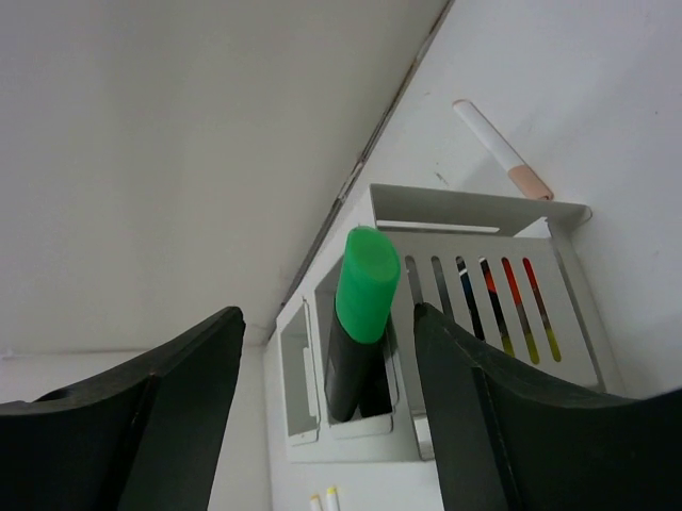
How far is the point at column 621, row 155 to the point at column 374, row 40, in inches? 10.9
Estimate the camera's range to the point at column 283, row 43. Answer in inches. 15.5
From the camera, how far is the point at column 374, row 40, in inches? 16.0
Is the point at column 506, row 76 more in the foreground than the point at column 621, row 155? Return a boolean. False
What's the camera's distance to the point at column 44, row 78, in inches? 15.0
